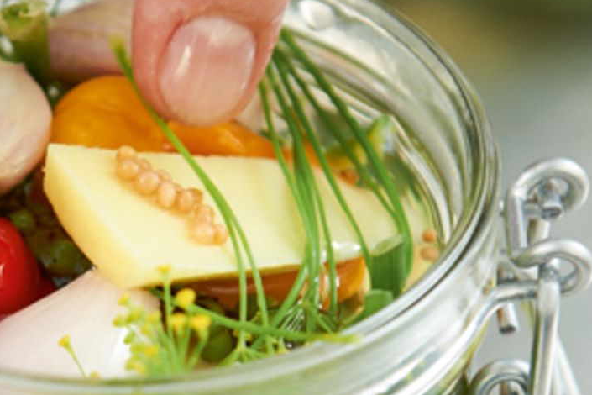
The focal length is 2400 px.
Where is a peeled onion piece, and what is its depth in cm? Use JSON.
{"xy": [15, 350], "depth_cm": 27.0}
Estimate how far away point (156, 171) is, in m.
0.28
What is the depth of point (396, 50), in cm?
31.1
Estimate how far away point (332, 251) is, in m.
0.28
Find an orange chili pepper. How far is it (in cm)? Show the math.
Location: (135, 125)
Endpoints: (55, 106), (270, 147)
Span in pixels = √((270 - 55)² + (147 - 106)²) = 219 px
Real span ≈ 2.7 cm
Depth = focal length · real span / span in pixels = 2400 · 2.7 / 219 = 29.6 cm
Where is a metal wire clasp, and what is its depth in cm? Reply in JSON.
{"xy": [550, 373], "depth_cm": 29.0}
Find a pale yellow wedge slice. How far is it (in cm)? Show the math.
Location: (169, 234)
Endpoints: (50, 202), (394, 227)
Span in pixels = √((394 - 50)² + (227 - 202)²) = 345 px
Real span ≈ 4.0 cm
Depth = focal length · real span / span in pixels = 2400 · 4.0 / 345 = 27.8 cm
